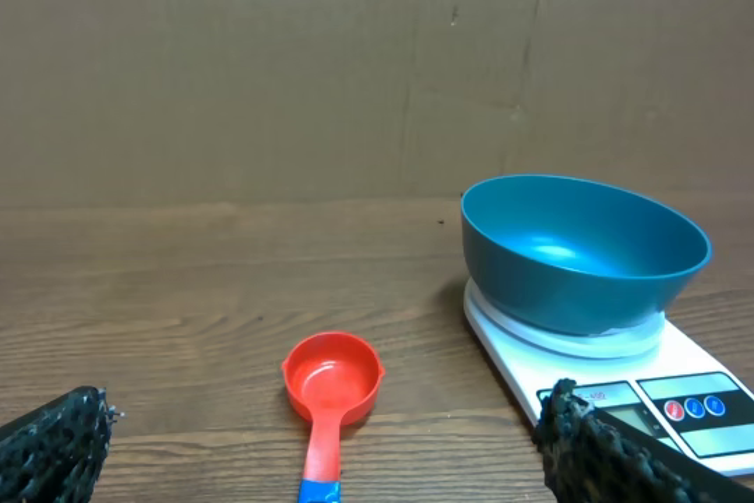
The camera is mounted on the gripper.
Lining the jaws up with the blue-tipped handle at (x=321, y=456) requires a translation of 0.4 cm to the left and 14.2 cm down.
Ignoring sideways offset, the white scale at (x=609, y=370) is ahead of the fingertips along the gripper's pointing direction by 17.2 cm.
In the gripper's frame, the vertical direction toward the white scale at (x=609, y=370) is down.
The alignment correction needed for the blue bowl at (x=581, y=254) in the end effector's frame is 22.2 cm to the right and 10.5 cm down.
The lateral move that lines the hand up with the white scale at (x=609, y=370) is 19.2 cm to the right.
